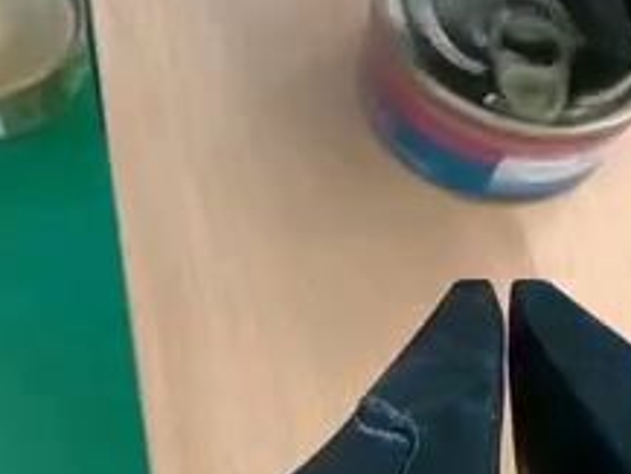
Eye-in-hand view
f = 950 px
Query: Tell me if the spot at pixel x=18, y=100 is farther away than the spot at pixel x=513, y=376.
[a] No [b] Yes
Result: [b] Yes
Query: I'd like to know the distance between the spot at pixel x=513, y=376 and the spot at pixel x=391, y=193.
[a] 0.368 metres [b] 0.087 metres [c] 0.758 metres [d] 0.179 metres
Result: [d] 0.179 metres
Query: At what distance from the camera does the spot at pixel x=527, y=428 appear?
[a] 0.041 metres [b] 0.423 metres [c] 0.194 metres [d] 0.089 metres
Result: [d] 0.089 metres
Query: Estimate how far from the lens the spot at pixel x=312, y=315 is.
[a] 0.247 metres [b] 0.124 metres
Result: [a] 0.247 metres
